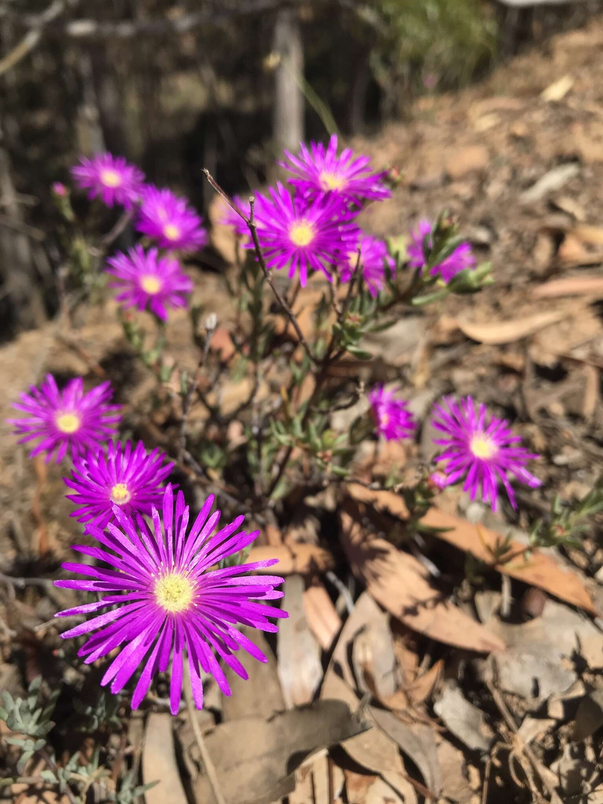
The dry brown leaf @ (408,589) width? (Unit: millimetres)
My estimate is 19 millimetres.
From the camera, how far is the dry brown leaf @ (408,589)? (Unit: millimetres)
Depth: 238 millimetres.
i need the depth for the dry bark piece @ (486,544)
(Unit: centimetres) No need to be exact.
Approximately 24 centimetres.
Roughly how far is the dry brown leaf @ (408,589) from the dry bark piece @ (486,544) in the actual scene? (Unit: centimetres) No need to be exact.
approx 3 centimetres
